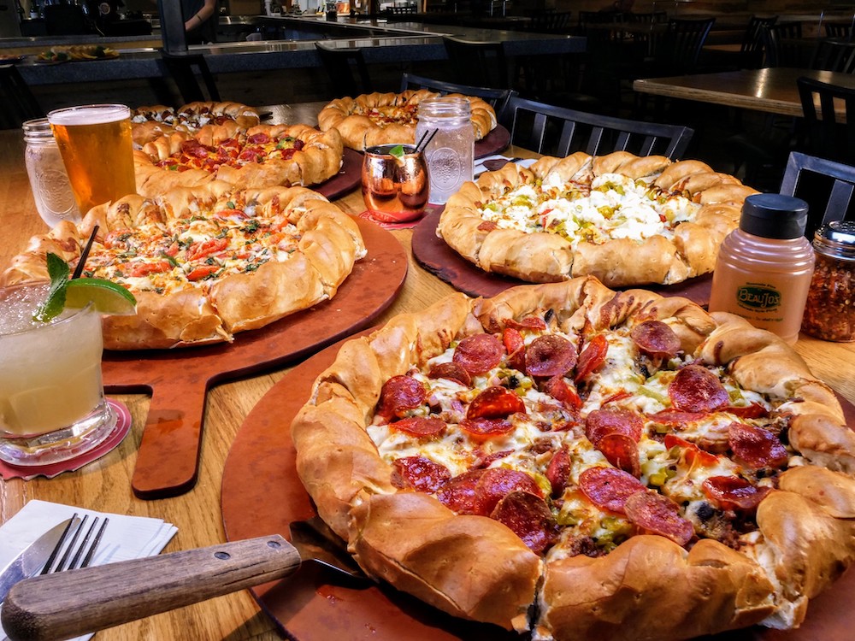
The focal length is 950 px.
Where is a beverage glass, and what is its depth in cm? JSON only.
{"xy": [96, 151], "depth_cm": 112.3}
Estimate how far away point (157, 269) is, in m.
0.98
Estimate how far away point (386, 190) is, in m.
1.18
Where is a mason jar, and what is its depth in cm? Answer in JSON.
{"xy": [48, 174], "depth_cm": 115.7}
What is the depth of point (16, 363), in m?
0.74
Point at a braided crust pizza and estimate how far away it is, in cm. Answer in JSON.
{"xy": [595, 218], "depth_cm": 108.3}
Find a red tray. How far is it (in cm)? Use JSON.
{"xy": [240, 360], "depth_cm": 89.1}
